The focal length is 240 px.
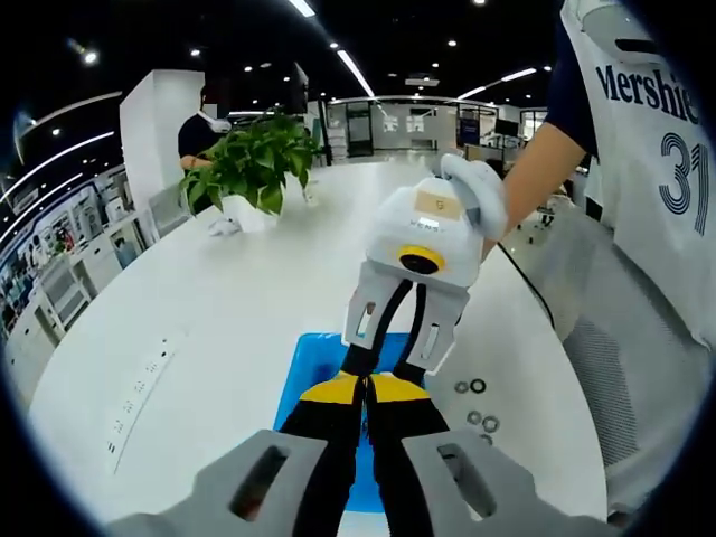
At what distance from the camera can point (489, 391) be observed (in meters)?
0.20

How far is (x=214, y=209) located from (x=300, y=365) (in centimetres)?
106.8

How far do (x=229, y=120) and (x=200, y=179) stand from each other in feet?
3.56

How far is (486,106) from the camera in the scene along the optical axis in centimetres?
438.1

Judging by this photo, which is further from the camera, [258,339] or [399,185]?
[399,185]

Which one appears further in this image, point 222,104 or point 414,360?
point 222,104

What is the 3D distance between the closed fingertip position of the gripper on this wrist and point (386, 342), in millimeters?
119

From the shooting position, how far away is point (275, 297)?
375 mm

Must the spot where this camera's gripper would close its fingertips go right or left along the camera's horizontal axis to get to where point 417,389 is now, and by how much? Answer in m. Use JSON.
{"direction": "right", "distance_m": 0.021}

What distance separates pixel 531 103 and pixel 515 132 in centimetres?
184.1

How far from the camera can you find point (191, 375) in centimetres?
23.4

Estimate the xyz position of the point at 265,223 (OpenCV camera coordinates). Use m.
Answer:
(-0.274, -0.133, 0.625)

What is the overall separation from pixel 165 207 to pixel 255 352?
2.29 meters

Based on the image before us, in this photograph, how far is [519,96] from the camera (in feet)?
12.18

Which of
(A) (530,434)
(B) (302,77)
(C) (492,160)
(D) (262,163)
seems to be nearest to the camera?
(A) (530,434)

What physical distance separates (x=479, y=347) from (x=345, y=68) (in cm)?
552.7

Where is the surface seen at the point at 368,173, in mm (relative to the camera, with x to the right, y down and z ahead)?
(38, -538, 1249)

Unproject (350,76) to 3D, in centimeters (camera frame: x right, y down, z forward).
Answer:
(-25.1, -436.1, 400.8)

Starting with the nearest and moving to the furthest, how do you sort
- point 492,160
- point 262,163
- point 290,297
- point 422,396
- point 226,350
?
1. point 422,396
2. point 226,350
3. point 290,297
4. point 262,163
5. point 492,160

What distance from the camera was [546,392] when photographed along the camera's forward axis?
0.18 meters

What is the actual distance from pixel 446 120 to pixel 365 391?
6596mm

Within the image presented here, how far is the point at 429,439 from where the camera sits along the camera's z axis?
53mm

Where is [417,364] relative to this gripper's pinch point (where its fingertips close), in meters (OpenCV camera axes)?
(0.036, 0.008, 0.038)

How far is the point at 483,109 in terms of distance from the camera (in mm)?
4434

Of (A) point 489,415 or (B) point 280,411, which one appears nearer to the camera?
(B) point 280,411

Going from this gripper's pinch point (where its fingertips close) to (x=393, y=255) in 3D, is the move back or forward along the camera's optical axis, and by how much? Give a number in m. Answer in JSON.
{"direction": "forward", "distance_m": 0.020}

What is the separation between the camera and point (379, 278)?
176 mm
